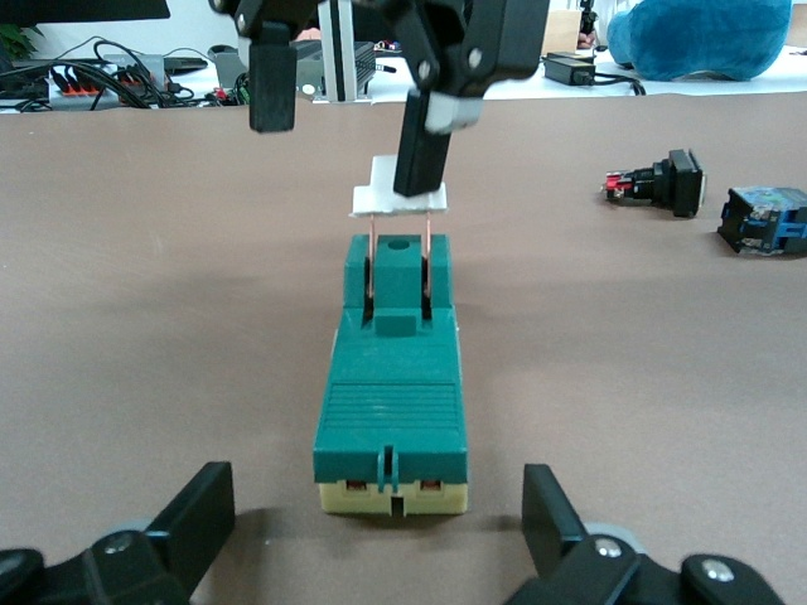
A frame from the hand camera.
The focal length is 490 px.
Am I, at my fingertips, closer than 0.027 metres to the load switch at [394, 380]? No.
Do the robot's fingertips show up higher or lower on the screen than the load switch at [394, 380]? Lower.
